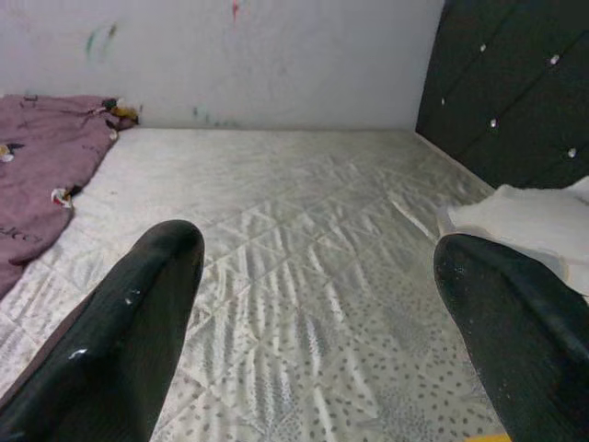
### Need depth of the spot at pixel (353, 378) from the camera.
50.6 centimetres

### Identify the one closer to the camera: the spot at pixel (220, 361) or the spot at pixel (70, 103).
The spot at pixel (220, 361)

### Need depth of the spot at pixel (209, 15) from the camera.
119.6 centimetres

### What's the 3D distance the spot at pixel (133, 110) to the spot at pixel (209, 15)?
40.6 centimetres

